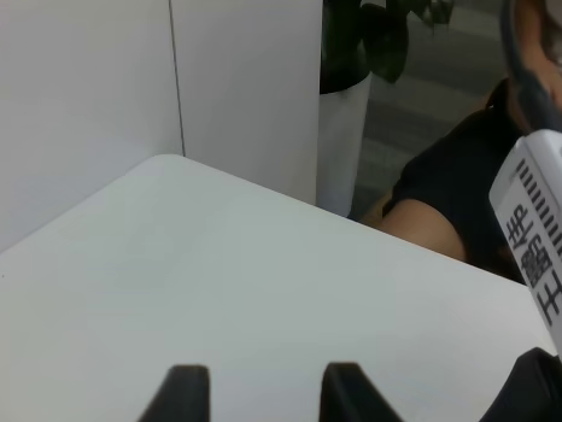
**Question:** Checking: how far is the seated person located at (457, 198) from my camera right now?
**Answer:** 89.8 centimeters.

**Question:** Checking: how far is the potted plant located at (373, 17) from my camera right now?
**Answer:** 154.9 centimeters.

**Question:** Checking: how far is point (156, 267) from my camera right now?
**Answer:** 62.7 centimeters.

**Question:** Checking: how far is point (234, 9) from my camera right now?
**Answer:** 82.1 centimeters.

